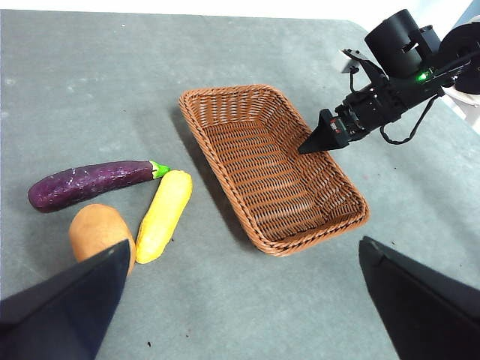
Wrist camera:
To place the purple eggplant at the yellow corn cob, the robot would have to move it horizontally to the right in the image.
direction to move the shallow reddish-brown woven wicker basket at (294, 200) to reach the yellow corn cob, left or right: left
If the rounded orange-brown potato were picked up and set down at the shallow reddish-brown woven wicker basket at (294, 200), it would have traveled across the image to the right.
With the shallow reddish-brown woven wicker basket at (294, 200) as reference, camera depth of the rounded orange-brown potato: closer.
